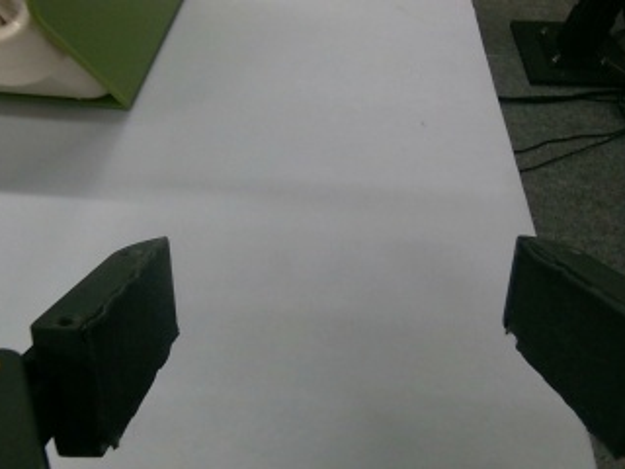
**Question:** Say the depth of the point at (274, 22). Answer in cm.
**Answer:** 25.0 cm

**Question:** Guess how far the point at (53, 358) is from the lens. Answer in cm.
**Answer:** 6.3 cm

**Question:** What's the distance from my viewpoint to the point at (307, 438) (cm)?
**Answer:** 13.2 cm

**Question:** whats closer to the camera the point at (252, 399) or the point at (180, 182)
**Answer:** the point at (252, 399)

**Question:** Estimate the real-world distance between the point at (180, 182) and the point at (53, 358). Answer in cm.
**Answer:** 13.2 cm

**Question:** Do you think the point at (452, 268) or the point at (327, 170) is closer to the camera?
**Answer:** the point at (452, 268)

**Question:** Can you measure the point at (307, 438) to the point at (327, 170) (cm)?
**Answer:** 10.9 cm

